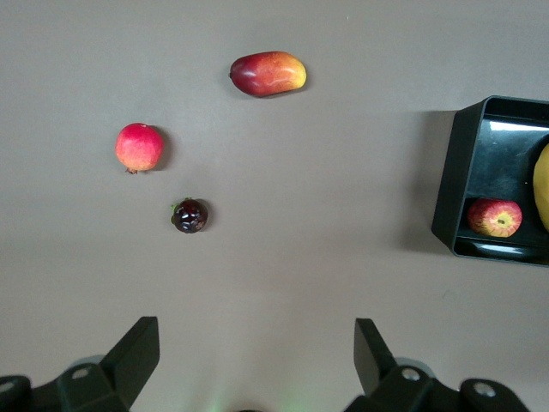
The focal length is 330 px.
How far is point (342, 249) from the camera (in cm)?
62.6
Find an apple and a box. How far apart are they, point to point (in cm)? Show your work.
Apple: pixel (496, 218), depth ≈ 53.4 cm
Box: pixel (500, 135), depth ≈ 57.4 cm
Difference in the image plane ≈ 14.8 cm
Depth difference = 57.4 - 53.4 = 4.0 cm
Distance = √(difference in the image plane² + depth difference²) = √(14.8² + 4.0²) = 15.3 cm
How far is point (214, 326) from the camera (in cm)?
66.9
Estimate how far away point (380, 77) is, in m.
0.564
